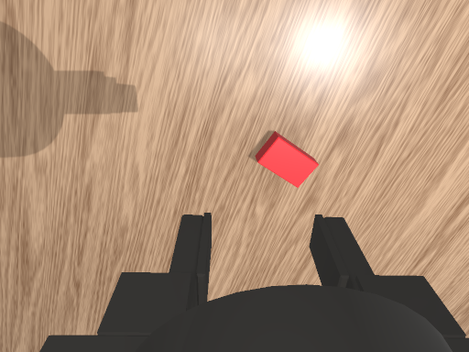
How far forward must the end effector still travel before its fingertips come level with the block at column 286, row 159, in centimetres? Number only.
13.4

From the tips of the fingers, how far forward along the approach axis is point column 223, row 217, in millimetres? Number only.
144

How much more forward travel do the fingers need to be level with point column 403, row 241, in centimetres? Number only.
16.2

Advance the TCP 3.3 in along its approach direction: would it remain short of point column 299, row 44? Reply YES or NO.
YES

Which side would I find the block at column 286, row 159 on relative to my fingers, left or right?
right

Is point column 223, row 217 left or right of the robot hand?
left

